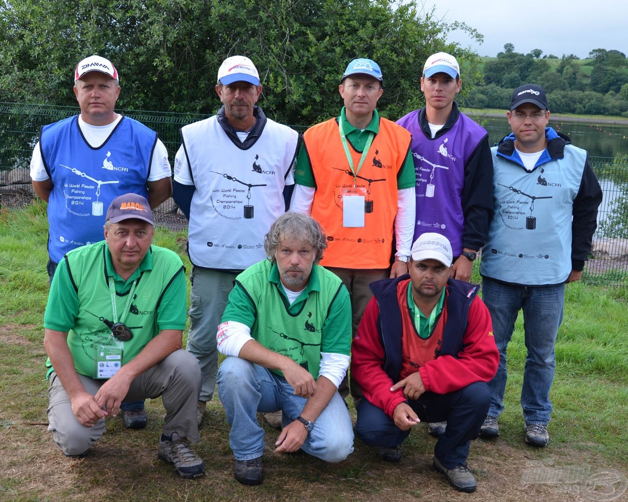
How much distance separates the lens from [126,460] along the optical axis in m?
3.72

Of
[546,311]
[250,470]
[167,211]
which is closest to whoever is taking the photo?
[250,470]

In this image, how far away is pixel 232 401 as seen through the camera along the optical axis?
138 inches

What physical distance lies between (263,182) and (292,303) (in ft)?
2.81

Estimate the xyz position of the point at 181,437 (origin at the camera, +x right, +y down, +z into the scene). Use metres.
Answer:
(-0.75, 1.06, 3.65)

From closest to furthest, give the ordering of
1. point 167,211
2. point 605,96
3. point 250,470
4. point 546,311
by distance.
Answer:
point 250,470, point 546,311, point 167,211, point 605,96

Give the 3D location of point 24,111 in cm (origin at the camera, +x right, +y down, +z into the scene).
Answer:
(-433, -208, 964)

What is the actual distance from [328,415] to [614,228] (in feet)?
25.1

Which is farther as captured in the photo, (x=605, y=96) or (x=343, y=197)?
(x=605, y=96)

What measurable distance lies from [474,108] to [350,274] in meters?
7.85

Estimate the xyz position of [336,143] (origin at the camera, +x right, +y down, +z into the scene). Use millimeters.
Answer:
(143, -680, 4098)

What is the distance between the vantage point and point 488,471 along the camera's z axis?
12.6 ft

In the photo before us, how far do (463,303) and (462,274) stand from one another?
45 centimetres

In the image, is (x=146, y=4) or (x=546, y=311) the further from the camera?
(x=146, y=4)

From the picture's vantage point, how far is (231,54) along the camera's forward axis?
9.95m

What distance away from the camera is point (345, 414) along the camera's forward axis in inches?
145

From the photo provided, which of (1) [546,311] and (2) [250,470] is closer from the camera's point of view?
(2) [250,470]

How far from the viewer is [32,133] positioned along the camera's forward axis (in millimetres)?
9714

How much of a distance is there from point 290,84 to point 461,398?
6.70 metres

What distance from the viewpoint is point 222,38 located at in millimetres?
10009

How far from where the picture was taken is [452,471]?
145 inches

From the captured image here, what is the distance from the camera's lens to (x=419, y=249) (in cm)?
364

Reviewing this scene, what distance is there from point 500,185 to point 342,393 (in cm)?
172
